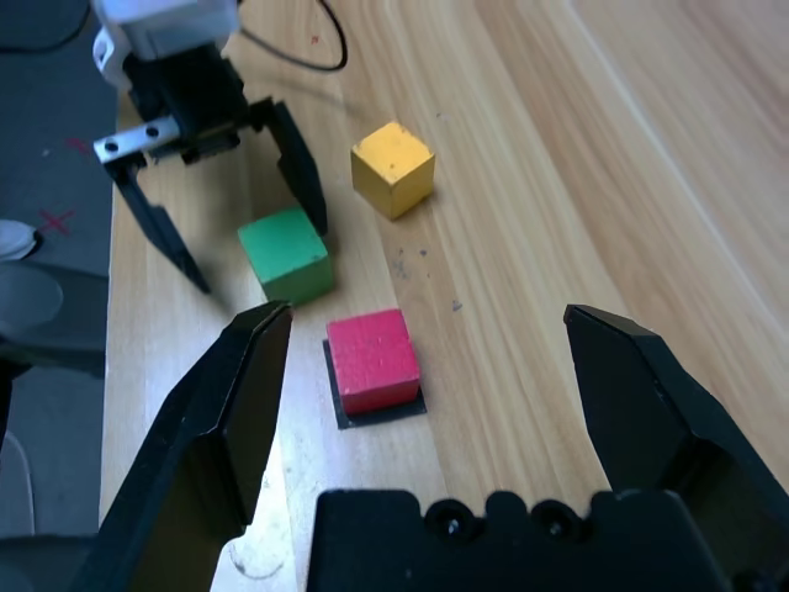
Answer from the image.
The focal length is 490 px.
<question>width of the small matte yellow cube? Round it.</question>
<answer>Roughly 0.06 m.</answer>
<question>Planning a pinch grasp on the red block located at (374, 358): how wide is it? Round it.</question>
<answer>Close to 0.04 m.</answer>
<question>Does a 0.09 m opening suffice to grasp the green block located at (286, 252) across its width? Write 1 for yes and 0 for no.</question>
<answer>1</answer>
